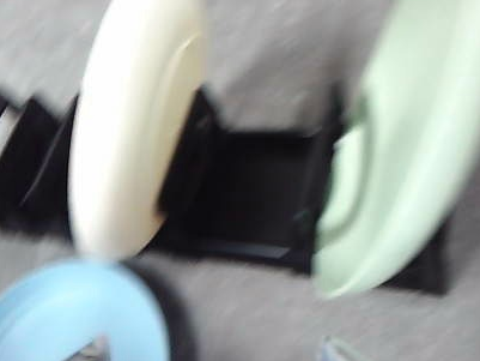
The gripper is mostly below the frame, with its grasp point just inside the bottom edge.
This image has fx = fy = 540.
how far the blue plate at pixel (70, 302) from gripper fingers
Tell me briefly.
Around 330 millimeters, I'd say.
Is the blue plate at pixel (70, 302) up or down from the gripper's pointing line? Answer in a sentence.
Go down.
